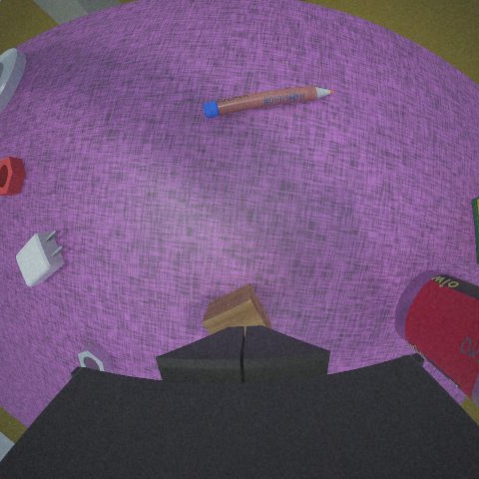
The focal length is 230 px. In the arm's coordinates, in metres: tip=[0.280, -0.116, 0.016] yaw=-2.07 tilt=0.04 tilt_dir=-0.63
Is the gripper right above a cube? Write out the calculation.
Cube: at (236, 310)
Going straight down, the gripper lands at: (245, 326)
Offset right in the picture: about -0.004 m
Offset up in the picture: about 0.010 m
Picture right, in the arm's axes = (cos(yaw), sin(yaw)) = (cos(-2.07), sin(-2.07)) = (-0.479, -0.878)
Picture up, in the arm's axes = (-sin(yaw), cos(yaw)) = (0.878, -0.479)
Move = offset right * picture right + offset up * picture up = -0.004 * (-0.479, -0.878) + 0.010 * (0.878, -0.479) = (0.011, -0.001) m
Target = tip + move = (0.280, -0.116) + (0.011, -0.001) = (0.291, -0.117) m
Distance to move = sqrt(0.011^2 + (-0.001)^2) = 0.011 m
Lined up (within 0.02 m)? 0.011 < 0.02, so yes
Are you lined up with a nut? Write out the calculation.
Nut: at (98, 355)
Going straight down, the gripper lands at: (245, 326)
Offset right in the picture: about -0.119 m
Offset up in the picture: about -0.041 m
Picture right, in the arm's axes = (cos(yaw), sin(yaw)) = (cos(-2.07), sin(-2.07)) = (-0.479, -0.878)
Picture up, in the arm's axes = (-sin(yaw), cos(yaw)) = (0.878, -0.479)
Move = offset right * picture right + offset up * picture up = -0.119 * (-0.479, -0.878) + (-0.041) * (0.878, -0.479) = (0.021, 0.124) m
Target = tip + move = (0.280, -0.116) + (0.021, 0.124) = (0.301, 0.008) m
Distance to move = sqrt(0.021^2 + 0.124^2) = 0.126 m
Lined up (within 0.02 m)? 0.126 >= 0.02, so no
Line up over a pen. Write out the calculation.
Pen: at (263, 100)
Going straight down, the gripper lands at: (245, 326)
Offset right in the picture: about 0.019 m
Offset up in the picture: about 0.129 m
Picture right, in the arm's axes = (cos(yaw), sin(yaw)) = (cos(-2.07), sin(-2.07)) = (-0.479, -0.878)
Picture up, in the arm's axes = (-sin(yaw), cos(yaw)) = (0.878, -0.479)
Move = offset right * picture right + offset up * picture up = 0.019 * (-0.479, -0.878) + 0.129 * (0.878, -0.479) = (0.104, -0.078) m
Target = tip + move = (0.280, -0.116) + (0.104, -0.078) = (0.384, -0.194) m
Distance to move = sqrt(0.104^2 + (-0.078)^2) = 0.130 m
Lined up already (within 0.02 m)? 0.130 >= 0.02, so no
